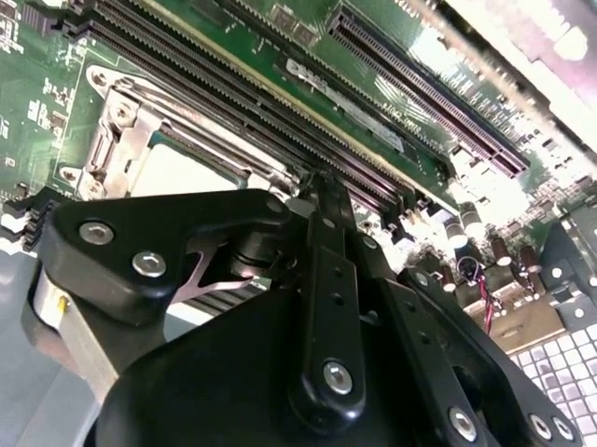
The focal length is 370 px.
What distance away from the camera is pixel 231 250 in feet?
0.364

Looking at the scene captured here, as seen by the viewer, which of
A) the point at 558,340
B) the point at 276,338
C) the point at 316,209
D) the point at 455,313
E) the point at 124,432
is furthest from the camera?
the point at 558,340

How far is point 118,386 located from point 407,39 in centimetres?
12.3

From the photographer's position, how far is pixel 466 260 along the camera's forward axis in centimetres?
17.3

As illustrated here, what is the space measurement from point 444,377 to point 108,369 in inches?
2.56

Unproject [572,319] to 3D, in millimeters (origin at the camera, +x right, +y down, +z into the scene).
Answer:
(119, 43, 158)

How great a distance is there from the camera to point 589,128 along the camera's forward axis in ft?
0.202

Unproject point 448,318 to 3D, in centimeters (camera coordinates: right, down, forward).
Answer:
(4.3, 2.8, 10.5)

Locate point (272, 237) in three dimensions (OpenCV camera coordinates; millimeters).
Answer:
(-7, 5, 111)

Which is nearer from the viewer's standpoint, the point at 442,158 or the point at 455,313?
the point at 455,313

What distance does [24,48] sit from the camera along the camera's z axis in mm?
133

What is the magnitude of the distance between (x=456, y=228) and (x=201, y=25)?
133mm

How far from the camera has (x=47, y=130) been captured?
0.156 metres

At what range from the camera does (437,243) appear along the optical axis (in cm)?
18.1

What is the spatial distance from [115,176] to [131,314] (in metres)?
0.107

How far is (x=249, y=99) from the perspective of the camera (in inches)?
5.29

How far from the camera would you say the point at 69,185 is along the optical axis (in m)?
0.176

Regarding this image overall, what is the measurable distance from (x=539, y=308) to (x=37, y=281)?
0.642 ft

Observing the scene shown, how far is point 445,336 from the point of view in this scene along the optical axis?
103 millimetres

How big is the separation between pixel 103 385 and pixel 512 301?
18.1 centimetres

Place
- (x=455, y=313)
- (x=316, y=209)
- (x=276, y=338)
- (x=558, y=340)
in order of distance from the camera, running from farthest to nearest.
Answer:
(x=558, y=340)
(x=316, y=209)
(x=455, y=313)
(x=276, y=338)

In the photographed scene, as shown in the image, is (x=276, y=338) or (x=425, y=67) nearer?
(x=276, y=338)

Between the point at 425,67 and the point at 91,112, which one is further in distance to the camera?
the point at 91,112
